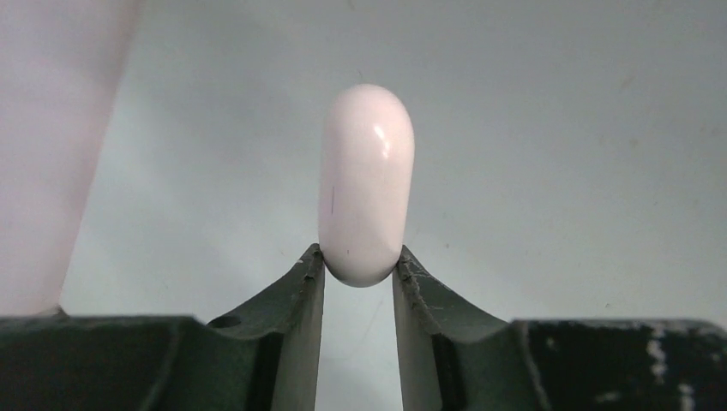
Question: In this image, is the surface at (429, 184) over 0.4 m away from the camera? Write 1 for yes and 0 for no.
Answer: 0

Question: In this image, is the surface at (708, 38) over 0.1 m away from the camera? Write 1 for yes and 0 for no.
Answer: 1

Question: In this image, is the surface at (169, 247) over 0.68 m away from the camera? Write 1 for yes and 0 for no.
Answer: 0

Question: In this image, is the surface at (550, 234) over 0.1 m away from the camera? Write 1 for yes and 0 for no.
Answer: 1

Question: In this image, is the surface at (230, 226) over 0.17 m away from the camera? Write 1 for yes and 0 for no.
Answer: 1

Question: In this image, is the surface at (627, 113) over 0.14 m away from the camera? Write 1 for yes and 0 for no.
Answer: 1

